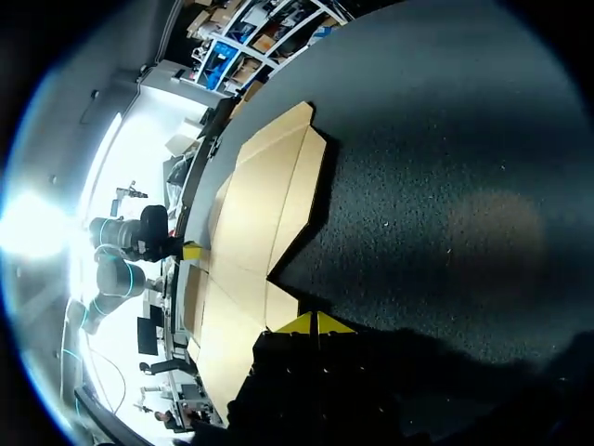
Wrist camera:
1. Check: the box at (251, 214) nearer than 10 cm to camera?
Nope
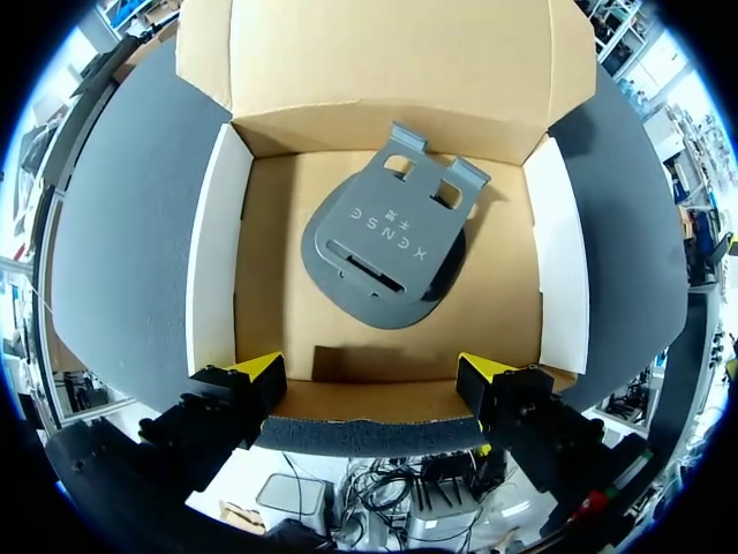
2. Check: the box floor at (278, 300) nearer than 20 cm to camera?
Yep
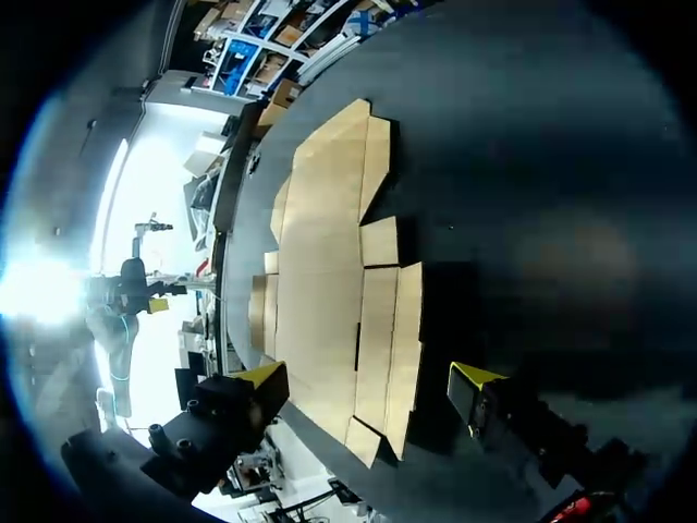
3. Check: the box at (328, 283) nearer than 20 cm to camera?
Nope
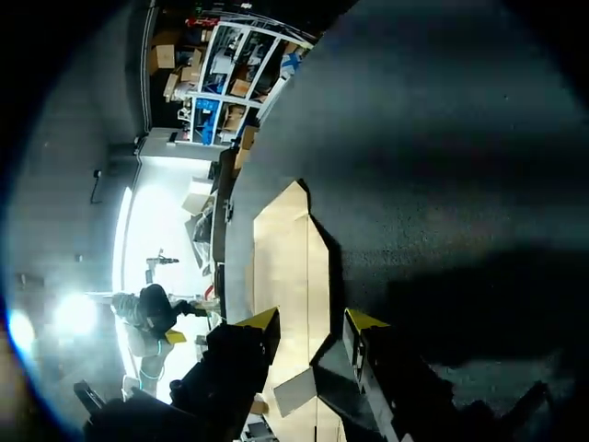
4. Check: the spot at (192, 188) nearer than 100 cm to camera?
Nope
